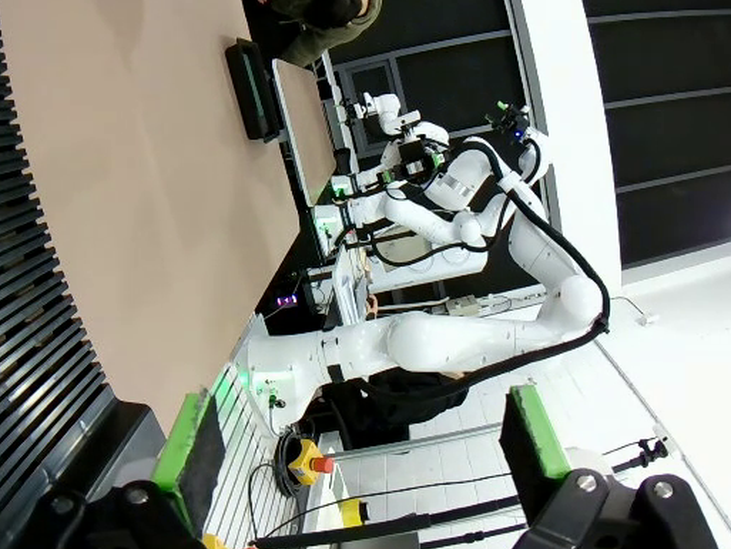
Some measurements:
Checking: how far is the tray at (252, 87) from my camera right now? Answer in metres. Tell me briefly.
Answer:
Maybe 0.825 m.
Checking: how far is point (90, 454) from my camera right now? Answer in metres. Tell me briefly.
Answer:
Maybe 0.252 m.
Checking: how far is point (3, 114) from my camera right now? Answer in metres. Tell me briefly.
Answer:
Maybe 0.237 m.
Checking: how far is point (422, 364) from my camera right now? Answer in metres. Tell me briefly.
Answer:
Maybe 0.945 m.
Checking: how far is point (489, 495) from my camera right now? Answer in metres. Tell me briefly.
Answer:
Maybe 3.079 m.
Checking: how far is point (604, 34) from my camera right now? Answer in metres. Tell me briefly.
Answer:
Maybe 4.216 m.
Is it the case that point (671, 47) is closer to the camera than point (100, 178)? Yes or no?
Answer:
No.
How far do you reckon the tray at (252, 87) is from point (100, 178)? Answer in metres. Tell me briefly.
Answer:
I get 0.509 m.
